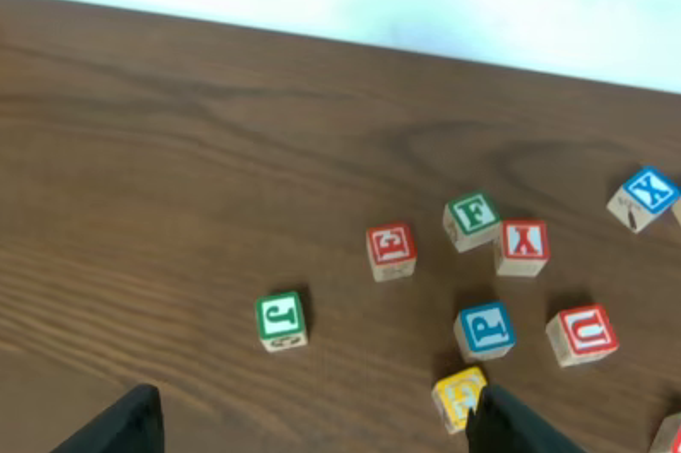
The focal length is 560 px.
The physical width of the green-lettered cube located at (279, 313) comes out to 3.0 centimeters.
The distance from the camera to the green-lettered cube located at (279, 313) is 38.2 centimeters.
